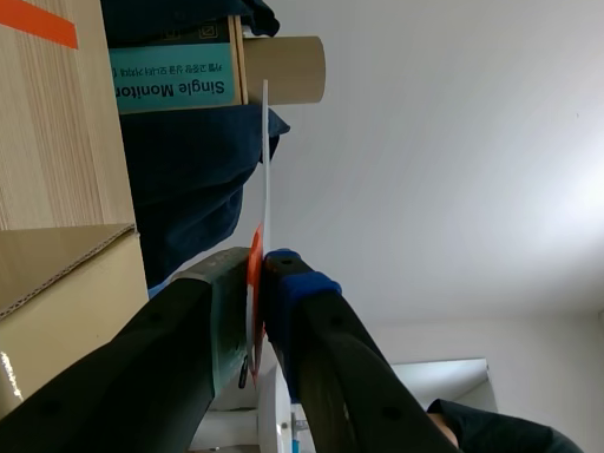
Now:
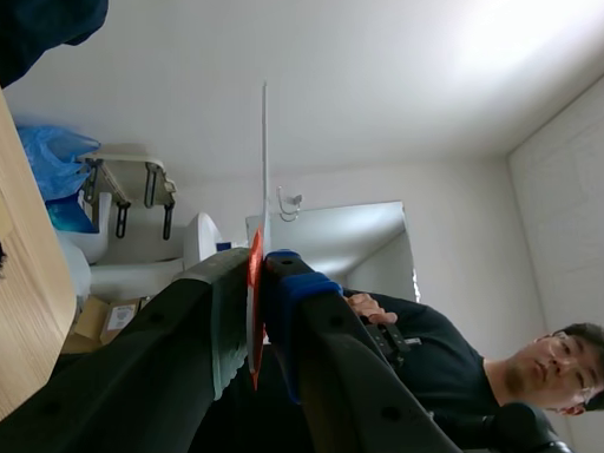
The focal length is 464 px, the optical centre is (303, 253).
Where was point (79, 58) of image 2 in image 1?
hidden
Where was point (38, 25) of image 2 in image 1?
[182, 244]
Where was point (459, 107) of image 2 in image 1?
[545, 268]
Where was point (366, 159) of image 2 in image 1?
[447, 314]
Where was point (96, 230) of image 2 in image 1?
hidden
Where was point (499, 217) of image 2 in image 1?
[598, 380]
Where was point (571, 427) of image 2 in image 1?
out of view
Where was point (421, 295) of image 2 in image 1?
out of view
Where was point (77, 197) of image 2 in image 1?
hidden
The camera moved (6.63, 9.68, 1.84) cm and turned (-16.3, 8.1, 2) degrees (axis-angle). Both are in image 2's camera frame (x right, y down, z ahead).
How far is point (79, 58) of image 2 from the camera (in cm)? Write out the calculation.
In image 1: hidden, so can't triangulate
Depth by eye ≈ 144.5 cm
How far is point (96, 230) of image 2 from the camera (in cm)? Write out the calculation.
In image 1: hidden, so can't triangulate
Depth by eye ≈ 212.6 cm
